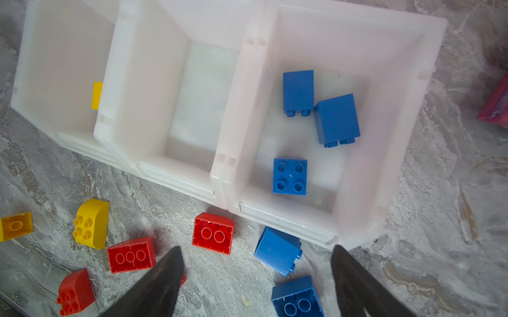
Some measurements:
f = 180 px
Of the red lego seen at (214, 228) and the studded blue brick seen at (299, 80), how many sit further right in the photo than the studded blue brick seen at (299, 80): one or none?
none
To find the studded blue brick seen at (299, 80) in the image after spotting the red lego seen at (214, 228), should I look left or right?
right
